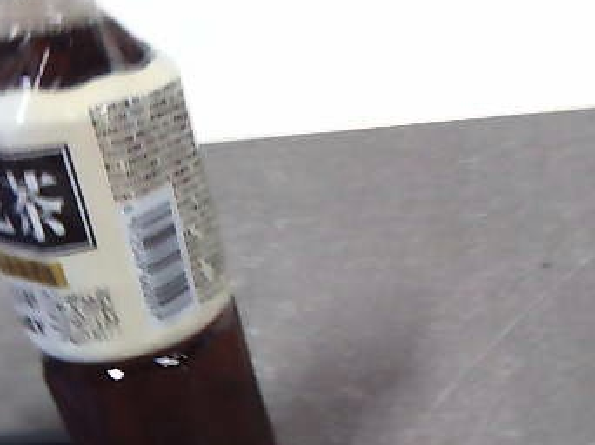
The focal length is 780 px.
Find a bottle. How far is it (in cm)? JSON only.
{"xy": [68, 124], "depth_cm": 18.0}
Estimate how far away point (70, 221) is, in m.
0.19
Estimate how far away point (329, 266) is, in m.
0.47
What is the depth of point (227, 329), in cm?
23.1
